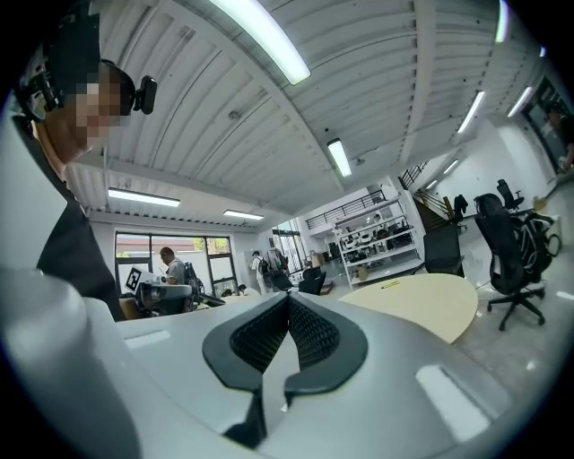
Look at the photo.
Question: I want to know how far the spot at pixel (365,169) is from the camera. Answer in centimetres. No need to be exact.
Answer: 323 centimetres.

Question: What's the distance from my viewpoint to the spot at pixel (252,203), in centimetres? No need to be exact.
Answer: 318 centimetres.

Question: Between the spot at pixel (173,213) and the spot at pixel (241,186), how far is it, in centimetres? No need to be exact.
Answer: 196 centimetres.

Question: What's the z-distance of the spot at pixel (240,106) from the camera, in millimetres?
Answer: 1158 millimetres.

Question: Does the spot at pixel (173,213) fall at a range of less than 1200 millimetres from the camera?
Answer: Nope.

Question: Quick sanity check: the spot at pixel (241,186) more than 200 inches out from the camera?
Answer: Nope.

